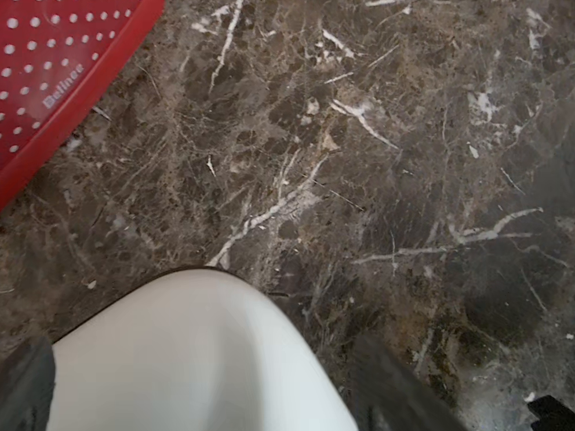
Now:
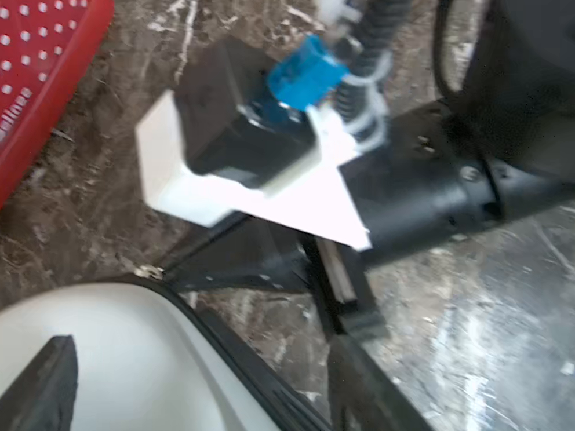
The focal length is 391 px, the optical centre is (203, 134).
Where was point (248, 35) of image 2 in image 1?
[284, 50]
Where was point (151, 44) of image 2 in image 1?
[193, 43]
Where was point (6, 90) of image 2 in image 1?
[64, 63]
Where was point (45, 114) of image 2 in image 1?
[91, 90]
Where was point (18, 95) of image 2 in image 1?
[72, 70]
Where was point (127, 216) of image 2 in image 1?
[151, 196]
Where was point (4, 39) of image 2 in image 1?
[73, 17]
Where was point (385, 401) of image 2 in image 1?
on the gripper
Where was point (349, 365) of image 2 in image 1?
on the gripper
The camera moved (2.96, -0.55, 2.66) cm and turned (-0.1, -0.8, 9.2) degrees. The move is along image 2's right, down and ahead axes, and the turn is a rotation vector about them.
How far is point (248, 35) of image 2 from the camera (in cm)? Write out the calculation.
Same point in image 1: (284, 50)
Lens distortion: small, but non-square pixels can throw off triangulation
Depth ~ 35.9 cm
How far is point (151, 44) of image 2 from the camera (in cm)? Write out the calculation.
Same point in image 1: (193, 43)
Lens distortion: small, but non-square pixels can throw off triangulation
Depth ~ 36.3 cm
